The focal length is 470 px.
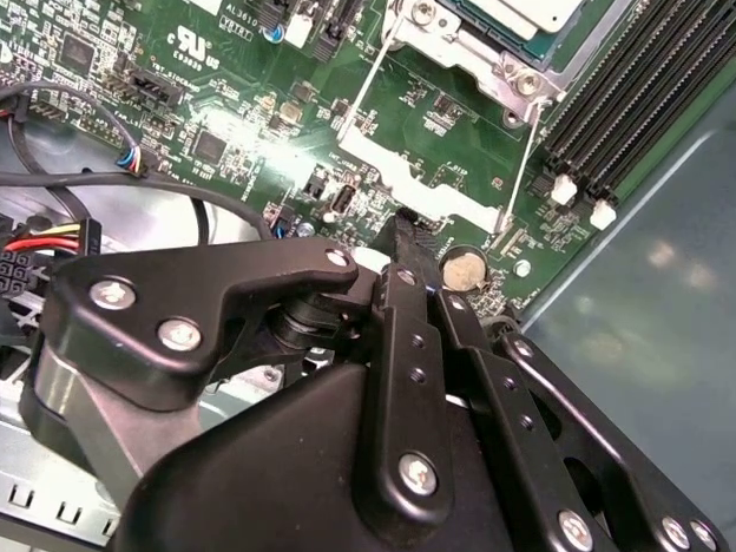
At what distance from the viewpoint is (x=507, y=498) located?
7.4 cm

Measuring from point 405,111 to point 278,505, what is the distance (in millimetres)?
160

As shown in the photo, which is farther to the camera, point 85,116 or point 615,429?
point 85,116

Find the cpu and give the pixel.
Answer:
(524, 7)

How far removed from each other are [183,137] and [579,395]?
17.4 cm

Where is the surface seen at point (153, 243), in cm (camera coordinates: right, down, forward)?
(-10.8, -1.6, 23.4)

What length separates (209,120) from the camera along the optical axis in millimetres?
189

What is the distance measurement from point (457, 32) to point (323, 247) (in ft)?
0.34

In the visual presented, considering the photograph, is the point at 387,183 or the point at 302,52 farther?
the point at 387,183

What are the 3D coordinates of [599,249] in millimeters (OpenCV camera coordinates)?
(101, -12, 203)

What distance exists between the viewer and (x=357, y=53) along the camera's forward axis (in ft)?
0.57

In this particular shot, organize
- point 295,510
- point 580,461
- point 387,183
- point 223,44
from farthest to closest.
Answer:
point 387,183 → point 223,44 → point 580,461 → point 295,510

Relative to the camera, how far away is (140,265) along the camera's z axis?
79 millimetres

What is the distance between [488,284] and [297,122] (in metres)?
0.11

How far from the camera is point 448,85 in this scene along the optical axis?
179 mm

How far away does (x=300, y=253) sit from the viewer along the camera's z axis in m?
0.11

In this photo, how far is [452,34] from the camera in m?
0.16

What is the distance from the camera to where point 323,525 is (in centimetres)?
5.8
